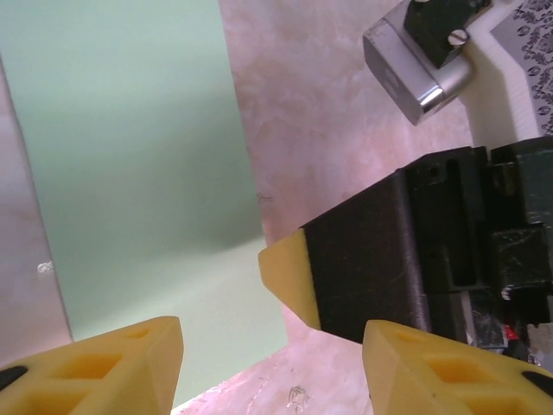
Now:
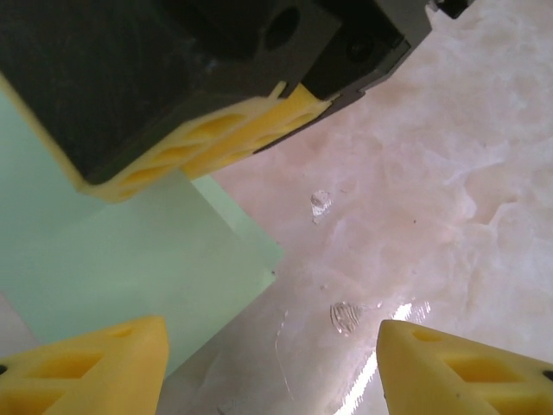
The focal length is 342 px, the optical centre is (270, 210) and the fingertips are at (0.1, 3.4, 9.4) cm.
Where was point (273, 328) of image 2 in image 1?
[251, 392]
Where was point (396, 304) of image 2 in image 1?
[327, 400]
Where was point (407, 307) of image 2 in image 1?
[332, 405]
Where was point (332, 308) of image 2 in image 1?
[292, 389]
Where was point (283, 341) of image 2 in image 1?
[254, 405]
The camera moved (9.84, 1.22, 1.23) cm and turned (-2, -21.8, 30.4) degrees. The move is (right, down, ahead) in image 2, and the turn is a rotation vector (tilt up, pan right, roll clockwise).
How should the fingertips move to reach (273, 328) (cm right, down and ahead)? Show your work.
Match in image 1: (251, 392)
Lens distortion: small
Corrected for the turn = (251, 392) rotated by (2, 21.8, -30.4) degrees = (482, 343)
Disparity in x = 482 − 273 = 209 px
Pixels from centre = 482 − 270 = 212 px
Depth = (focal length × move right − pixels from centre × move ahead) ÷ disparity = (342 × 9.84 − 212 × 1.23) ÷ 209 = (3365.28 − 260.76) ÷ 209 = 3104.52 ÷ 209 = 14.9 cm
Right of the camera = (x − centre x) × depth ÷ focal length = (273 − 270) × 14.9 ÷ 342 = 0.1 cm
Down from the camera = (y − centre y) × depth ÷ focal length = (328 − 210) × 14.9 ÷ 342 = 5.1 cm
From the fingertips = (right, down, depth) − fingertips = (0.1, 5.1, 14.9) − (0.1, 3.4, 9.4) = (0.0, 1.7, 5.5) cm
Between the fingers? no
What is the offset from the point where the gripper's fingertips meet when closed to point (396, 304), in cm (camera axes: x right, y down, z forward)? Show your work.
Match in image 1: (327, 400)
Lens distortion: small
Corrected for the turn = (327, 400) rotated by (2, 21.8, -30.4) degrees = (580, 320)
Disparity in x = 580 − 396 = 184 px
Pixels from centre = 580 − 270 = 310 px
Depth = (focal length × move right − pixels from centre × move ahead) ÷ disparity = (342 × 9.84 − 310 × 1.23) ÷ 184 = (3365.28 − 381.3) ÷ 184 = 2983.98 ÷ 184 = 16.2 cm
Right of the camera = (x − centre x) × depth ÷ focal length = (396 − 270) × 16.2 ÷ 342 = 6.0 cm
Down from the camera = (y − centre y) × depth ÷ focal length = (304 − 210) × 16.2 ÷ 342 = 4.5 cm
From the fingertips = (right, down, depth) − fingertips = (6.0, 4.5, 16.2) − (0.1, 3.4, 9.4) = (5.9, 1.1, 6.8) cm
Between the fingers? no
